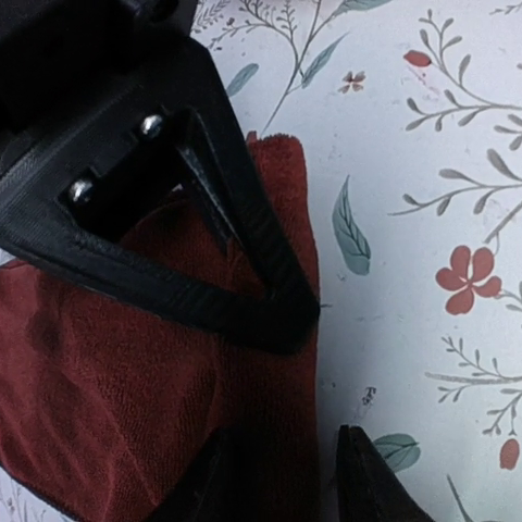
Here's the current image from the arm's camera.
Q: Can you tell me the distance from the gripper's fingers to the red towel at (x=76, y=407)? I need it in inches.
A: 4
